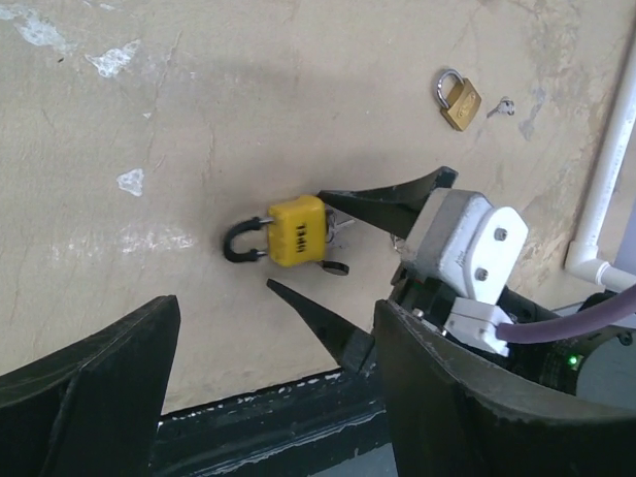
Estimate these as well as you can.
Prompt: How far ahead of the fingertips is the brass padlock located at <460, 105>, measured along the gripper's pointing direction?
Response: 269 mm.

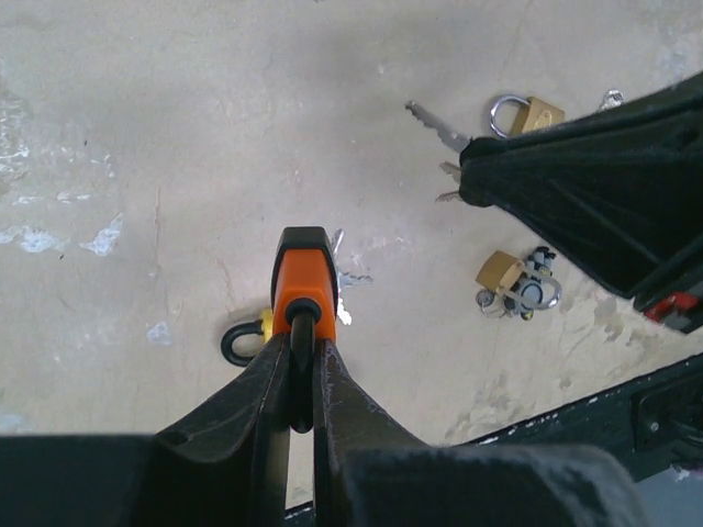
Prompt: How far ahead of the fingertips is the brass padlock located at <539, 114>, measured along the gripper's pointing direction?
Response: 218 mm.

